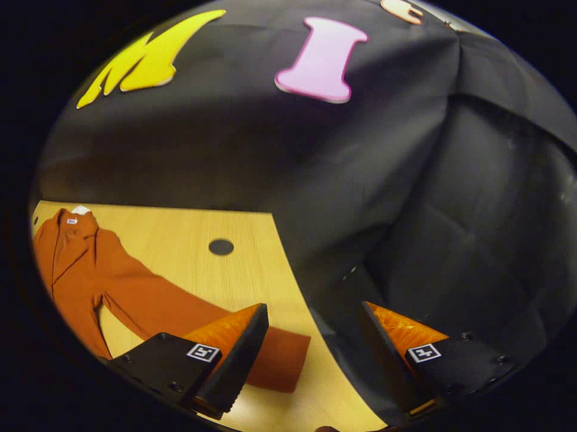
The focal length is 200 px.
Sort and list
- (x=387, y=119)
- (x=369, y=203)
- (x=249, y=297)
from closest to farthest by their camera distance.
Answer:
1. (x=249, y=297)
2. (x=387, y=119)
3. (x=369, y=203)

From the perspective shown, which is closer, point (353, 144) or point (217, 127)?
point (217, 127)

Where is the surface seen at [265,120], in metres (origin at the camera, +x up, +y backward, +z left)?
(0.225, -0.360, 0.054)

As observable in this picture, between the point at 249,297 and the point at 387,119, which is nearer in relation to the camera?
the point at 249,297

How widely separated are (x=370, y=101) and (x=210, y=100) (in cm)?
35.8

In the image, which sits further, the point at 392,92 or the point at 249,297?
the point at 392,92

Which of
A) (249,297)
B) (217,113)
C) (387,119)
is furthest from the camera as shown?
(387,119)

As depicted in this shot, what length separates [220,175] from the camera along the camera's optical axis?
43.5 centimetres

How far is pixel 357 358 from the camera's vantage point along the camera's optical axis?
1.882ft

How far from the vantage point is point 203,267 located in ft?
1.016

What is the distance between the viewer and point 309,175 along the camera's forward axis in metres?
0.474

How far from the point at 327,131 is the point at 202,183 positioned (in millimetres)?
328

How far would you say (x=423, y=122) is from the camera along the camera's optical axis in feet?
1.279

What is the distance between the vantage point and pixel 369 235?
1.992ft

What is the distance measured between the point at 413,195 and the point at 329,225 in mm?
294

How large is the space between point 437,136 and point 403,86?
0.211 meters

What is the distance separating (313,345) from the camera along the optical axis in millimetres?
214

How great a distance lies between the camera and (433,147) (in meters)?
0.434

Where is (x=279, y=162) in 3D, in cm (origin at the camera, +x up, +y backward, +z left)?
(14.1, -44.0, 2.4)

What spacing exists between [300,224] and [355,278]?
35.6cm

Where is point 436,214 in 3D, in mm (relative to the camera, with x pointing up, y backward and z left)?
(8, -444, -427)

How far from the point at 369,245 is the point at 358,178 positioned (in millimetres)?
292

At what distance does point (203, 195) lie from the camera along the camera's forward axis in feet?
1.530
